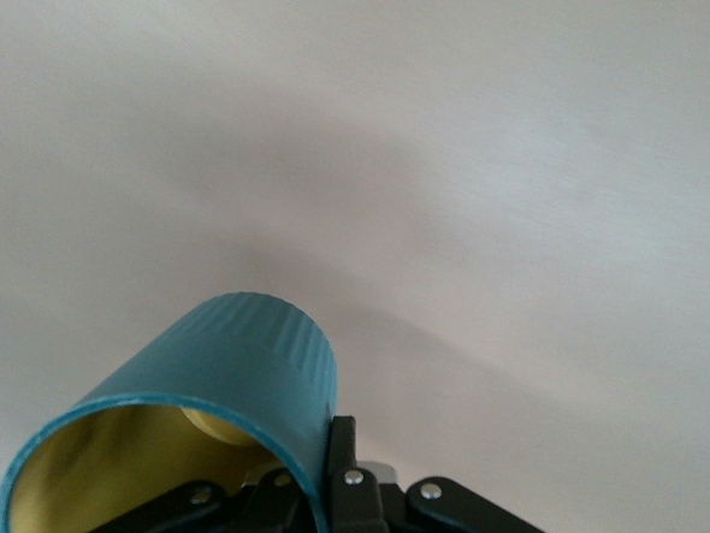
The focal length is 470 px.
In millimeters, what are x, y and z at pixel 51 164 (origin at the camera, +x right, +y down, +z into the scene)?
(-173, -58, 266)

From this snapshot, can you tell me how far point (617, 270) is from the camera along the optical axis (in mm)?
253

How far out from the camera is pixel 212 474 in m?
0.184

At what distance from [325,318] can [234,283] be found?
57 mm

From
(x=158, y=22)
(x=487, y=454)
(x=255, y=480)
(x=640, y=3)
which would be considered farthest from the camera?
(x=487, y=454)

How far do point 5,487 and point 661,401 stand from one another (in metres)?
0.307

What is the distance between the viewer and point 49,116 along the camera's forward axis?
25.9 cm

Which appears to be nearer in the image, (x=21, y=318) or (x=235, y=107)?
(x=235, y=107)

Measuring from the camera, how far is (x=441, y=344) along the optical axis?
27.1cm

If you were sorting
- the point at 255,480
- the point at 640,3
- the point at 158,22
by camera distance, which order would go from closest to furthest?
the point at 255,480 < the point at 640,3 < the point at 158,22

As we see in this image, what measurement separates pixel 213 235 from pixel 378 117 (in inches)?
4.47

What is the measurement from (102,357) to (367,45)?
24.3 centimetres

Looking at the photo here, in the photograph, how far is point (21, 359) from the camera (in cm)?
29.6

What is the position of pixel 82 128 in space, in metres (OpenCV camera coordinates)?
(-0.152, -0.077, 0.259)

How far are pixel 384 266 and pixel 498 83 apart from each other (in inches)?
4.44

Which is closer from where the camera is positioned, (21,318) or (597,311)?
(597,311)

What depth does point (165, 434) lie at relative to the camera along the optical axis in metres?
0.186

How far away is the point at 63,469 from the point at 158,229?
0.158 m

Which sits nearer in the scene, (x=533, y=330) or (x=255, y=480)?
(x=255, y=480)

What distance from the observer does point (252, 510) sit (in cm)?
10.2

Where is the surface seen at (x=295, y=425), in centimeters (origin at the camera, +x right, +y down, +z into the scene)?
(-1.6, 4.1, 12.1)

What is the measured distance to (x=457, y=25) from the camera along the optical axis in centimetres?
23.3

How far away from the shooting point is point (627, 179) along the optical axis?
0.242 meters
